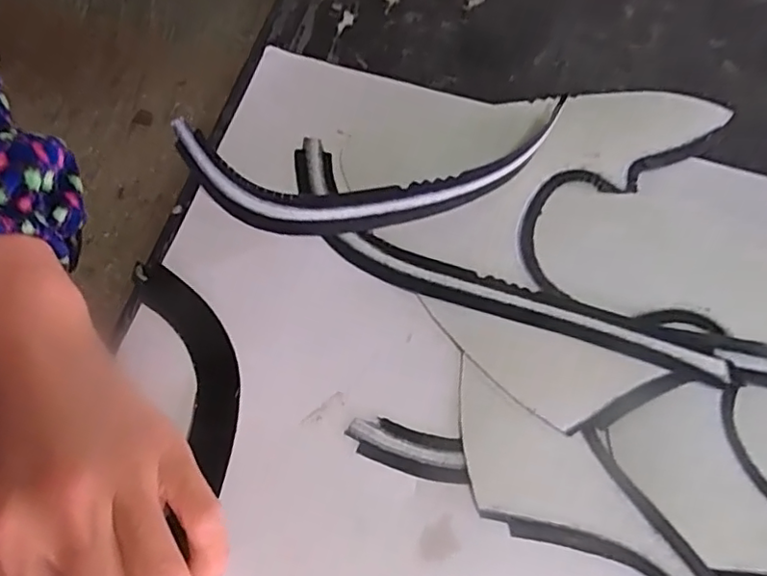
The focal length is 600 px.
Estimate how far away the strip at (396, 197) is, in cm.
27.8
